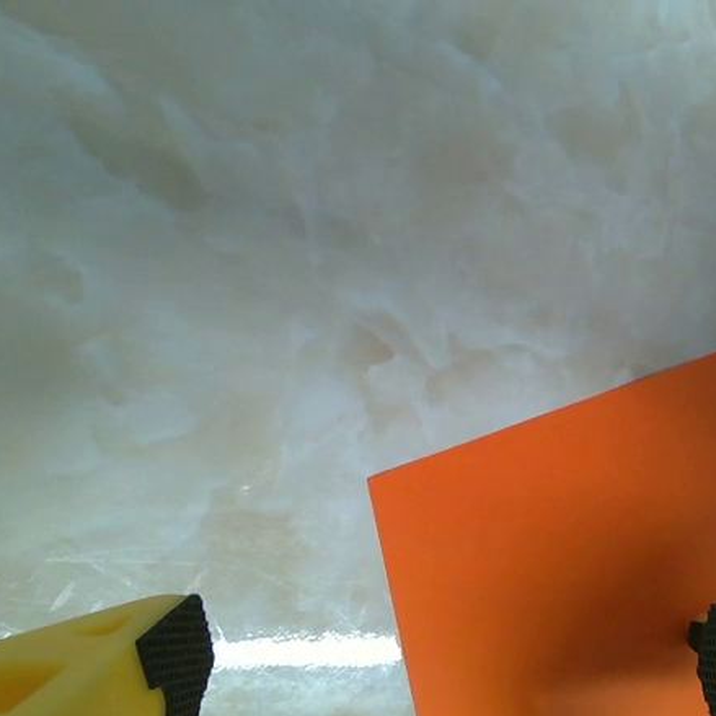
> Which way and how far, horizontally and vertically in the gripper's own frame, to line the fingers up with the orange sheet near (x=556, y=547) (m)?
right 0.032 m, down 0.059 m
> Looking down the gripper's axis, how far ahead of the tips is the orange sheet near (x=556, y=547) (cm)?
9.2 cm
